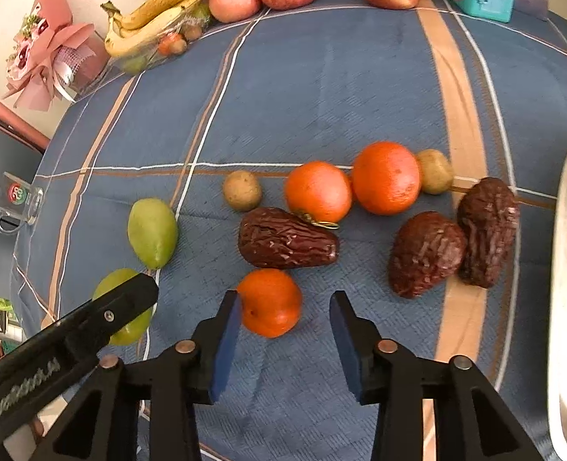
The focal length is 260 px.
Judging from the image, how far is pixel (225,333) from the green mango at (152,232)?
10.3 cm
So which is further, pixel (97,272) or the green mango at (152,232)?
Pixel (97,272)
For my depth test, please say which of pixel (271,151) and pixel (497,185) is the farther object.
Pixel (271,151)
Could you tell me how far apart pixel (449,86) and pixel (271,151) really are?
14.1 cm
